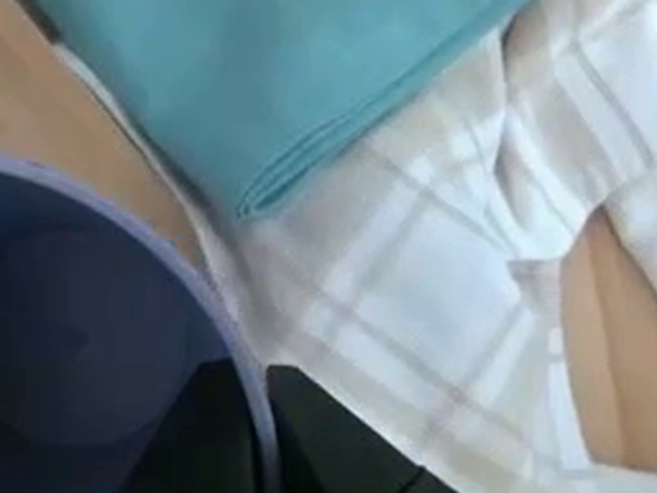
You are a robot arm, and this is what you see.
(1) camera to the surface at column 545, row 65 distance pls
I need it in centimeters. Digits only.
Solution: 27.3
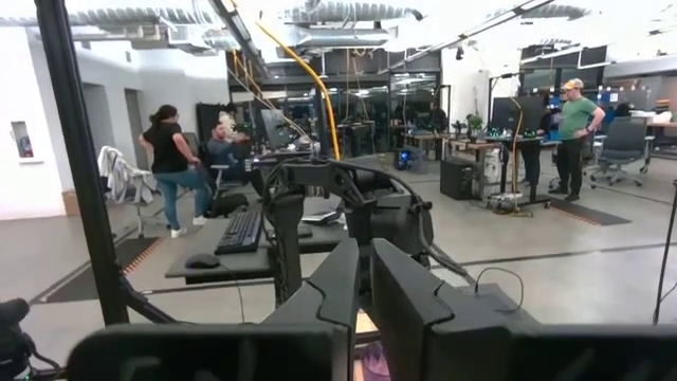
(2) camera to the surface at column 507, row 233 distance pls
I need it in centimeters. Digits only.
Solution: 387.6
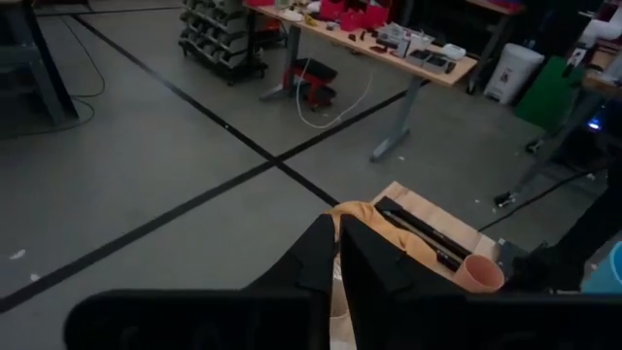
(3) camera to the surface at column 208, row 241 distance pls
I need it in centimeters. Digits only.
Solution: 173.5
